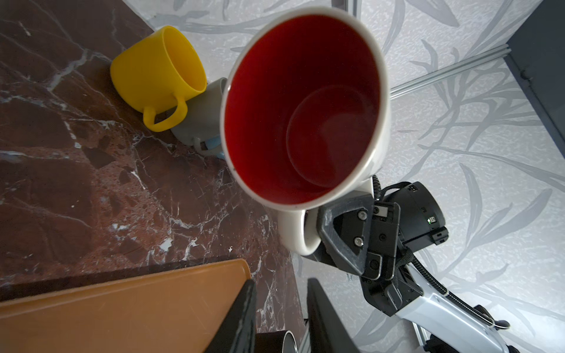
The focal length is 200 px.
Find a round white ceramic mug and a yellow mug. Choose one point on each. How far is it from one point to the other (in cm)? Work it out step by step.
Round white ceramic mug: at (240, 119), depth ≈ 11.4 cm
Yellow mug: at (157, 74), depth ≈ 24.7 cm
Offset in the image plane ≈ 15.7 cm
Depth offset = 24.7 − 11.4 = 13.3 cm
Distance = √(offset in the image plane² + depth offset²) = √(15.7² + 13.3²) = 20.6 cm
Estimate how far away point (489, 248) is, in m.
0.65
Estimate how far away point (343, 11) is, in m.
0.08
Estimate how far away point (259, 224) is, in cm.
58.5
